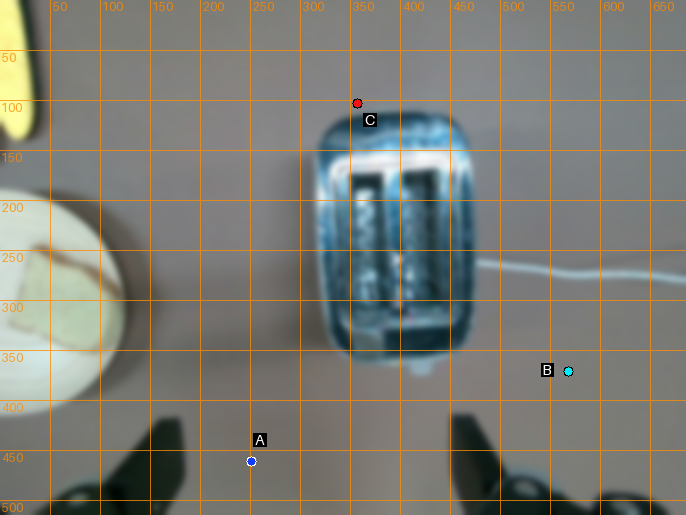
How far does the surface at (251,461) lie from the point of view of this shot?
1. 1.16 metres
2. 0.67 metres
2. 0.67 metres
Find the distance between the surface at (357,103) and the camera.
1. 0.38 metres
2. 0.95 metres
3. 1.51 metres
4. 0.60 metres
4. 0.60 metres
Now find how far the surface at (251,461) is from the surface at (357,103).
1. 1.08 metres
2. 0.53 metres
2. 0.53 metres
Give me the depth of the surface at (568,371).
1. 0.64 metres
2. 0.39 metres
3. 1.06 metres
1. 0.64 metres
